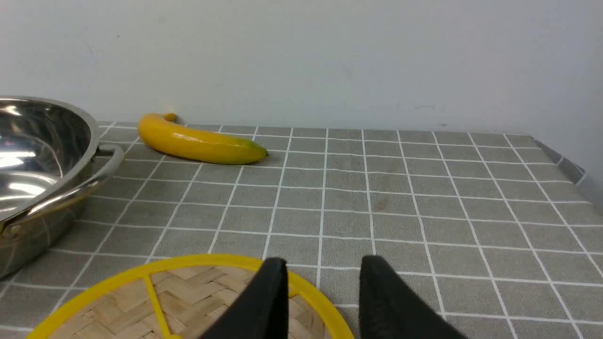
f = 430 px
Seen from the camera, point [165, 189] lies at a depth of 43.3 cm.
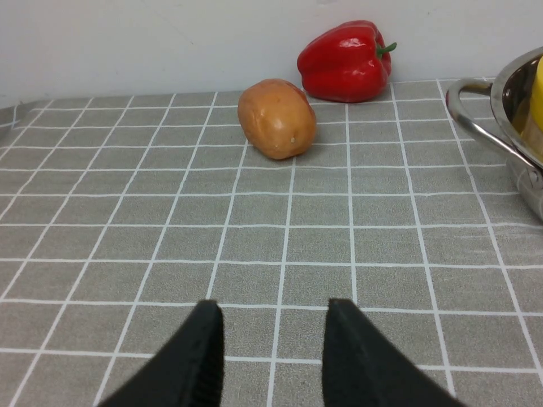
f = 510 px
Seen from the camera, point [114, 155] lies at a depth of 47.0 cm.
